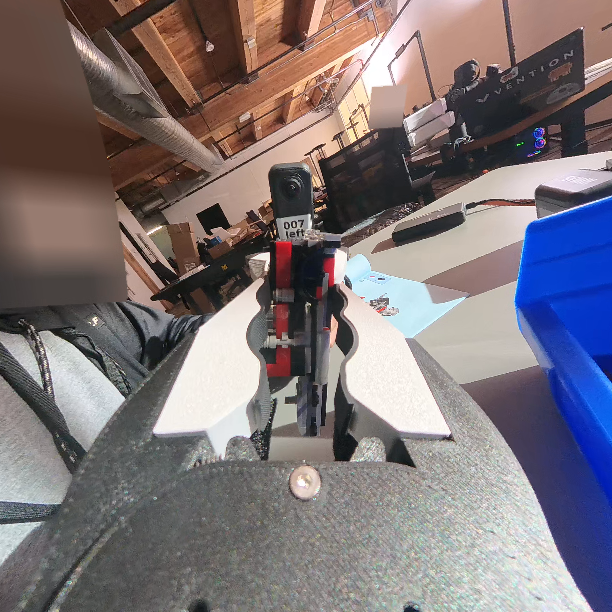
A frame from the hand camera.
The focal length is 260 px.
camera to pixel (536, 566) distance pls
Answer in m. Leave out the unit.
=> 0.044
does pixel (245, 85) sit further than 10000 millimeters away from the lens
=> No.
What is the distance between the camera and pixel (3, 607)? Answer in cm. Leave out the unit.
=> 14.1
